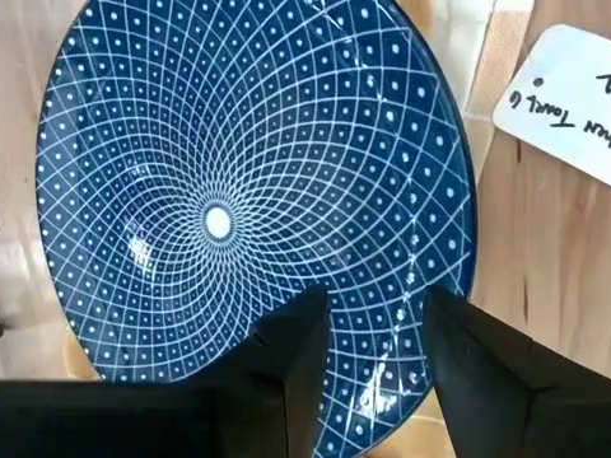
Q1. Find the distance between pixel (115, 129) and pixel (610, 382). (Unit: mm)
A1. 209 millimeters

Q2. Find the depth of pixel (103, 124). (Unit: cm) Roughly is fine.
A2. 20 centimeters

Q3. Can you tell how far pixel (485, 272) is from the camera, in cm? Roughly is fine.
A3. 16 centimeters

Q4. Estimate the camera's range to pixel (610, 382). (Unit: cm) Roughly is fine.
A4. 6 centimeters

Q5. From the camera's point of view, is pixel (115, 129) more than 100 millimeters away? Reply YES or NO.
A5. YES

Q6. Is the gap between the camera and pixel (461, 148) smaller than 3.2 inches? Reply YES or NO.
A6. NO

